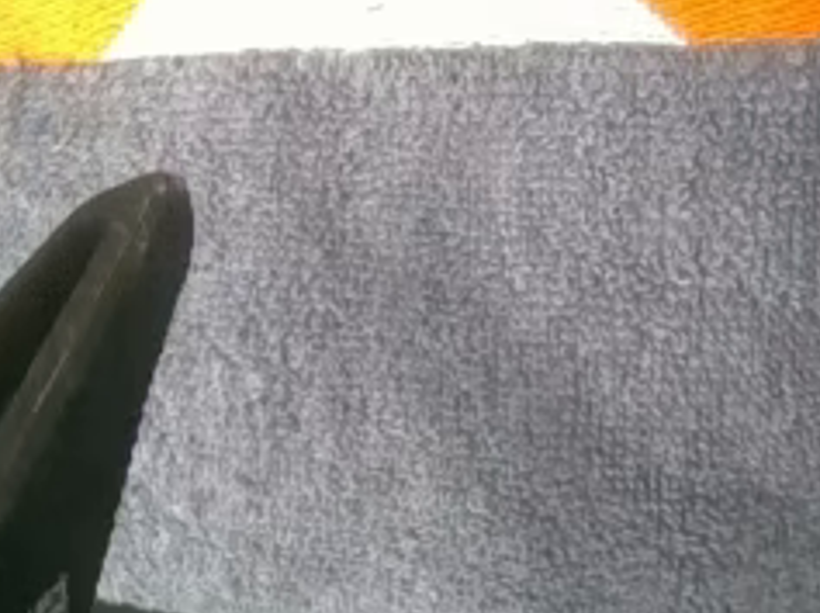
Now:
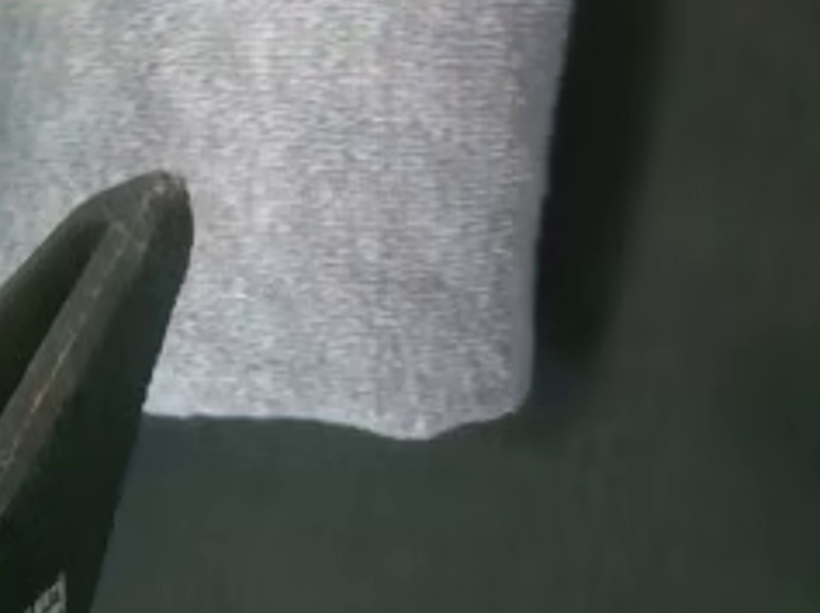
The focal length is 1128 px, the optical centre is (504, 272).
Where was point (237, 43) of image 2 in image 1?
[467, 169]
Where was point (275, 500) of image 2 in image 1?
out of view
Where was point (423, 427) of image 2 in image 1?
out of view
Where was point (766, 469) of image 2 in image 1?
out of view
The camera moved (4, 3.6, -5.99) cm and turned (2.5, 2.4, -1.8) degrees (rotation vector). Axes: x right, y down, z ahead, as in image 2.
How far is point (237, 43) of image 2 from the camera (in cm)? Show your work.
Same point in image 1: (467, 169)
Lens distortion: small
Corrected for the turn = (467, 169) rotated by (-2.5, -2.4, 1.8) degrees = (422, 216)
Shift in x = 422 - 237 = 185 px
Pixels from centre = 422 - 504 = -82 px
Depth = (focal length · move right - pixels from centre · move ahead) / shift = (1128 · 4 - (-82) · (-5.99)) / 185 = (4512 - 491.18) / 185 = 4020.82 / 185 = 21.7 cm
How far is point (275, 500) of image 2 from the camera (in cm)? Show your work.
Same point in image 1: out of view, so can't triangulate
Estimated depth ≈ 27.4 cm
